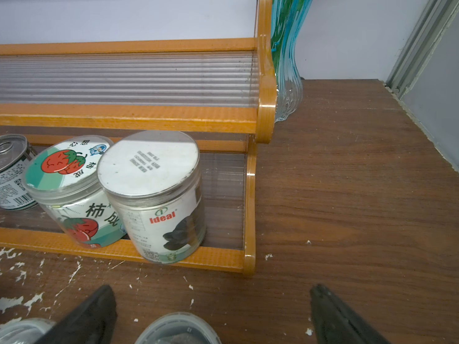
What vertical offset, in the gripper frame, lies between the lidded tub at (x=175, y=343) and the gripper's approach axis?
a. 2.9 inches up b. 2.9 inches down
b.

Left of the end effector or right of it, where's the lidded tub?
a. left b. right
a.

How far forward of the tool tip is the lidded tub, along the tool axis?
0.8 inches

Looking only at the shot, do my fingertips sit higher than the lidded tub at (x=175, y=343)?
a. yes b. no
a.

